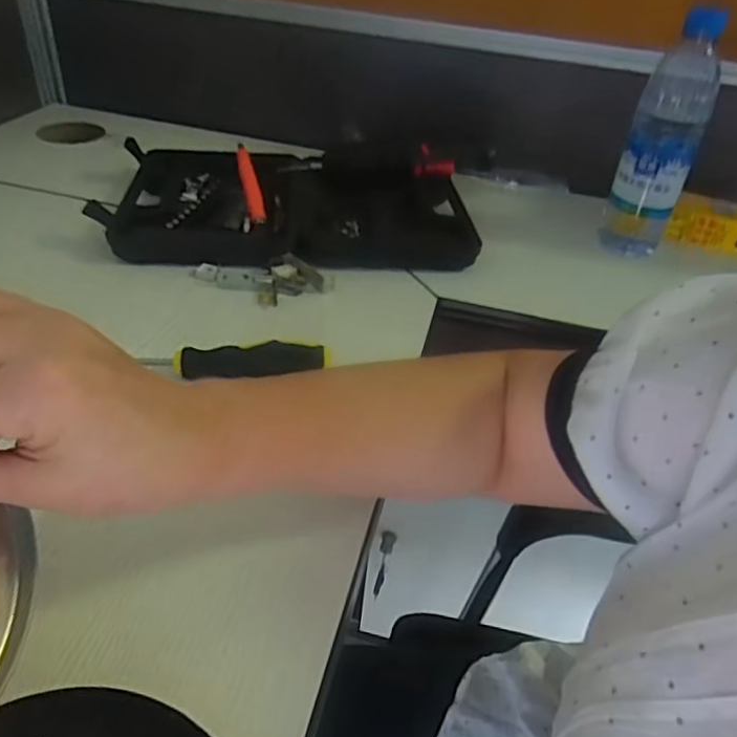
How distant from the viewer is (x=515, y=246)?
63.8 centimetres

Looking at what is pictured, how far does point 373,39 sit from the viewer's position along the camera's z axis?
695 mm

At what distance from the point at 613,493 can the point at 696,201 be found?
49.0 cm

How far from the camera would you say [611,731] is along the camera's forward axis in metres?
0.244

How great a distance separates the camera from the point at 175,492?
23.6 centimetres

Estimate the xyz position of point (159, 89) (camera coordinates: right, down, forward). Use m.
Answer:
(-0.285, -0.382, 0.832)

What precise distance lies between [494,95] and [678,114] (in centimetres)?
22.7

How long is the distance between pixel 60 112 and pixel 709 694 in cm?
93.7

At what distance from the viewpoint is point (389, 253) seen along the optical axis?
59.3cm

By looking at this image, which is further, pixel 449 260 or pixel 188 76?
pixel 188 76

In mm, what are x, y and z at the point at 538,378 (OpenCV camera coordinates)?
(100, 6, 366)

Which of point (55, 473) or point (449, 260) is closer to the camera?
point (55, 473)

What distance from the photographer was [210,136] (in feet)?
2.689

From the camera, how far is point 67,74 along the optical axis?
33.35 inches

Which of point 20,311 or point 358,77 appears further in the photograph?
point 358,77

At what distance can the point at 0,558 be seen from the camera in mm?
249

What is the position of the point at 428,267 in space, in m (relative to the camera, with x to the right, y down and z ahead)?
(0.057, -0.097, 0.591)

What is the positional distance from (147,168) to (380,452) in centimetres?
51.2

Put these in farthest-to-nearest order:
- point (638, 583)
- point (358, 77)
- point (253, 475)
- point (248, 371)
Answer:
point (358, 77)
point (248, 371)
point (638, 583)
point (253, 475)

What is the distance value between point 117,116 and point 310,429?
0.737 meters

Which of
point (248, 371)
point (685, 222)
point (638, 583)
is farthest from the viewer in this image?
point (685, 222)

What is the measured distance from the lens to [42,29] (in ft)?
2.653

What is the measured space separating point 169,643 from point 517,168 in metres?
0.633
